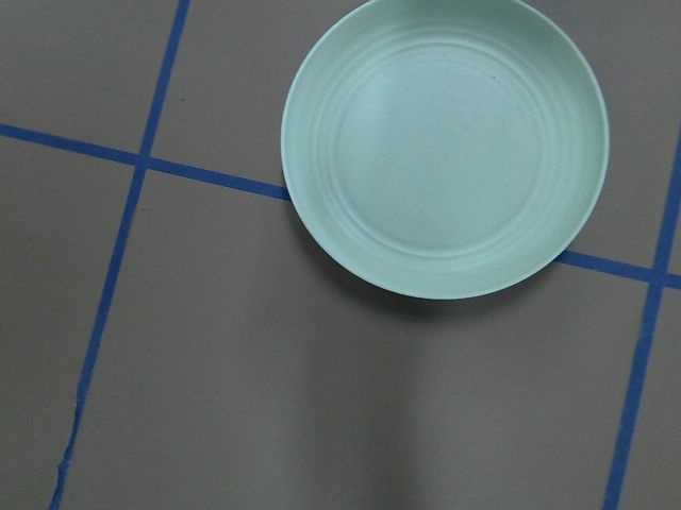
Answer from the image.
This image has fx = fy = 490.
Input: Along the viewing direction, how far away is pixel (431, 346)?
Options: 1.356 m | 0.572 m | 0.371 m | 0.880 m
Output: 0.371 m
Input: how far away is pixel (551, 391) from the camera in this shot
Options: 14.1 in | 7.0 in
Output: 14.1 in
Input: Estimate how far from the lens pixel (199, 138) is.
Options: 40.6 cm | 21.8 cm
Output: 40.6 cm
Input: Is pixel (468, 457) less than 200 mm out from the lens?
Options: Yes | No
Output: No
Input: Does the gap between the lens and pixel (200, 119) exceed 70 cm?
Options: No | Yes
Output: No
